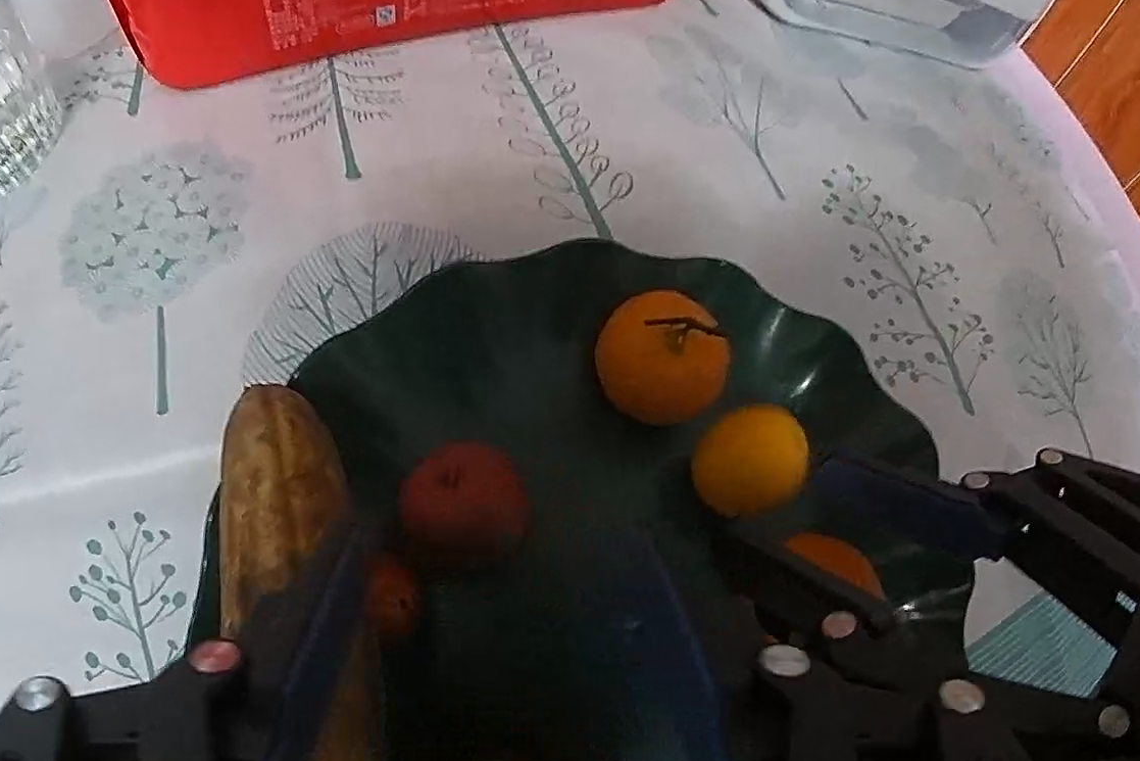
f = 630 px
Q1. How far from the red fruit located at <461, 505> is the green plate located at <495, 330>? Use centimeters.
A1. 5.8 cm

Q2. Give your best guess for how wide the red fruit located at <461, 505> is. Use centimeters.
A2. 3.4 cm

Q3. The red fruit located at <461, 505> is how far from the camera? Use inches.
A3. 6.3 in

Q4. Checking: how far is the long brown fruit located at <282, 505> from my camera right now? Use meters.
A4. 0.130 m

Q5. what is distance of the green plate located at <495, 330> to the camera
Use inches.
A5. 7.5 in

